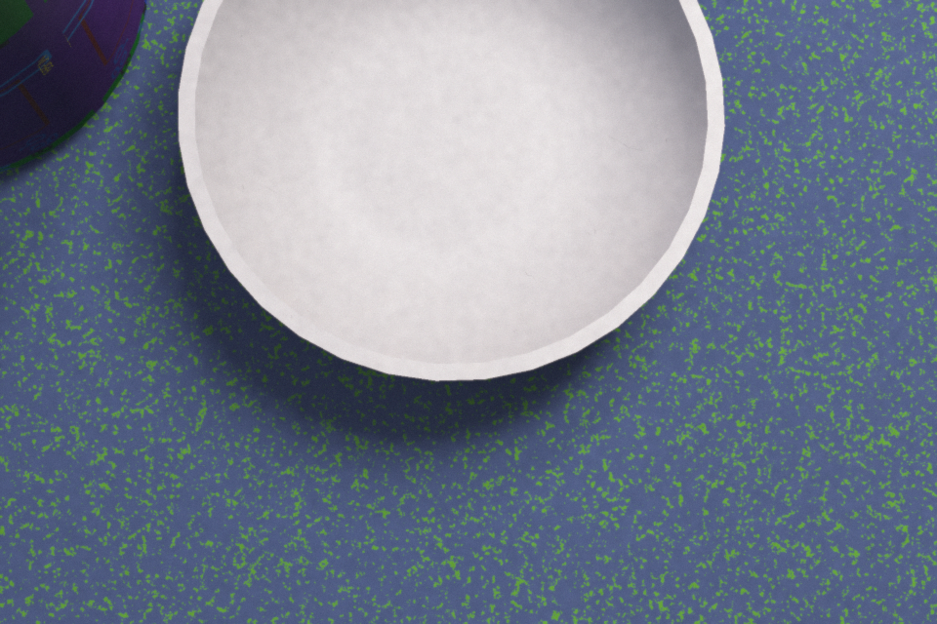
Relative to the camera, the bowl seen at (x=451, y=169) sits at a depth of 40.6 centimetres.
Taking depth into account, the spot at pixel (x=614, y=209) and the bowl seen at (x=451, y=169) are 3.3 centimetres apart.
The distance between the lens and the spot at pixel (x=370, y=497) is 40.0 centimetres.
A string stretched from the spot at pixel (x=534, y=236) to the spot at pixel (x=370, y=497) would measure 5.9 centimetres.
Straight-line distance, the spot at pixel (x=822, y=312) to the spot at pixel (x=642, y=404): 3.9 centimetres.
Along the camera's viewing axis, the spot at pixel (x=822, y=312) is 40.8 centimetres out.
